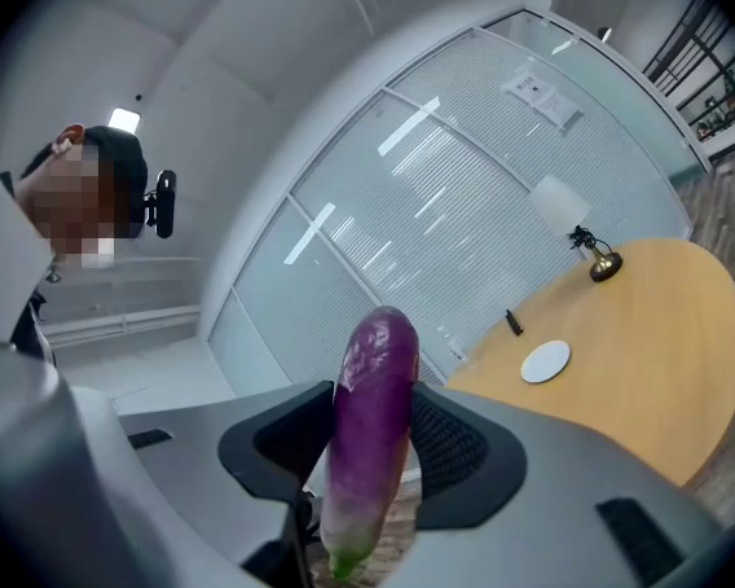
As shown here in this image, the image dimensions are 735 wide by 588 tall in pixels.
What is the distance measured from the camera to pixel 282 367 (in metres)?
1.633

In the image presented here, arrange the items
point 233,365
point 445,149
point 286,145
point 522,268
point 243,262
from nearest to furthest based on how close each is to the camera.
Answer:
point 522,268 < point 445,149 < point 286,145 < point 243,262 < point 233,365

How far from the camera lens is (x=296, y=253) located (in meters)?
1.456

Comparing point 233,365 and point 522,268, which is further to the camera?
point 233,365

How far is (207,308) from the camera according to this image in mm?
2136

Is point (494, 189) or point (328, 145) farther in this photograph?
point (328, 145)

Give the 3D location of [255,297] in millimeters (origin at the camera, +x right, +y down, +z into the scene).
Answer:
(-1044, 35, 1698)

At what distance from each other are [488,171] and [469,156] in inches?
5.94

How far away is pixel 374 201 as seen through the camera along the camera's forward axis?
1182mm

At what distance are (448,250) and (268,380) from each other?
1941 millimetres

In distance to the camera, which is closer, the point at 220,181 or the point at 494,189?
the point at 494,189

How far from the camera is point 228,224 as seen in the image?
1.799 meters

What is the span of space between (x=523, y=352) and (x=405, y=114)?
1533 mm

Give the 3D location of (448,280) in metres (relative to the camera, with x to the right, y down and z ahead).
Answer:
(0.459, -0.076, 1.057)

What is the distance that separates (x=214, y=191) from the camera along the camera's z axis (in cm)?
179.5

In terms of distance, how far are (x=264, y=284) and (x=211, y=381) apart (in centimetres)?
164.0

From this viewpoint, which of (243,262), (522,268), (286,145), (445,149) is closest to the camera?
(522,268)

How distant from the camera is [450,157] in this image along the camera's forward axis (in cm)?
96.7

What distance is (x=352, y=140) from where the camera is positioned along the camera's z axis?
1198 millimetres

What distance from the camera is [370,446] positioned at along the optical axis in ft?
0.272

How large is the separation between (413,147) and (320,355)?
1.601 metres

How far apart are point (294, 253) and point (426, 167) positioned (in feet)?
3.676

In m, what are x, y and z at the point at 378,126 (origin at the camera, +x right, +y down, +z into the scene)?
(0.067, -1.176, 1.113)
